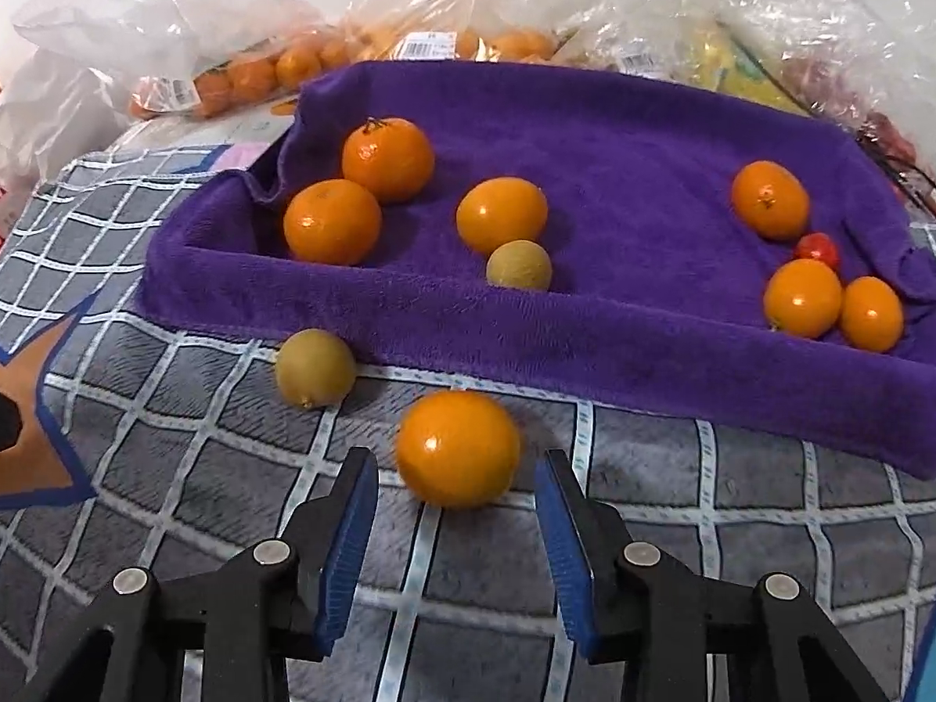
From the camera's point of view, is the small red fruit near 819,246 or the orange near 457,444 farther away?
Options: the orange | the small red fruit
the small red fruit
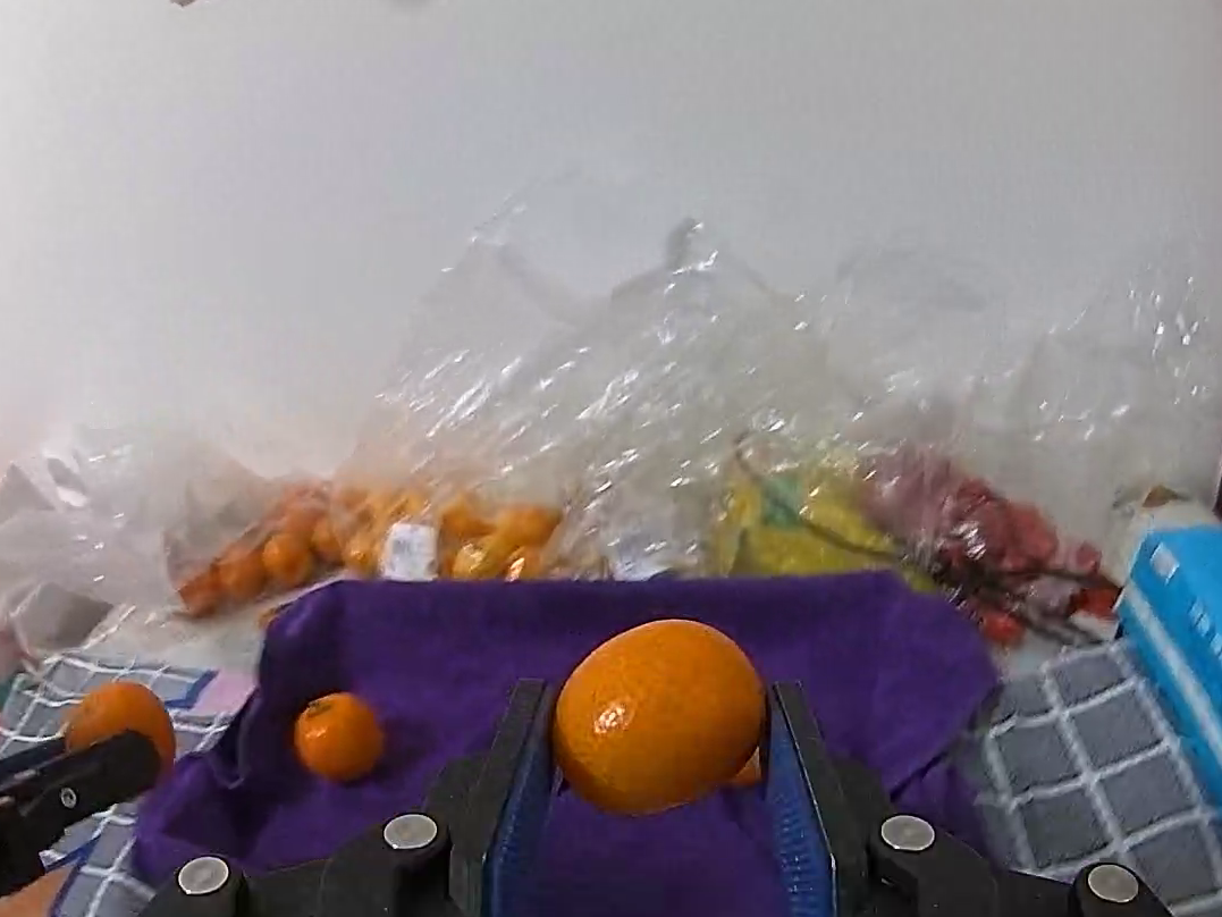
From the camera's point of view, is the orange near 660,711 or the purple towel near 655,915 farther away?
Options: the purple towel | the orange
the purple towel
